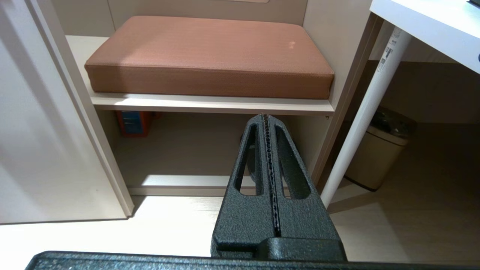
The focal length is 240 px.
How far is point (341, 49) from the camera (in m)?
0.643
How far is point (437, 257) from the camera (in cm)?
82.3
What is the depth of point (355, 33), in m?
0.573
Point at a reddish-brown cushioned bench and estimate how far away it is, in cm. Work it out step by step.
Pixel: (210, 56)
Edge pixels: (93, 53), (326, 60)
Span in the image = √((326 − 93)² + (60 − 53)²) = 233 px
True span ≈ 66.9 cm
Distance = focal length × true span ÷ span in the image = 240 × 66.9 ÷ 233 = 68.9 cm
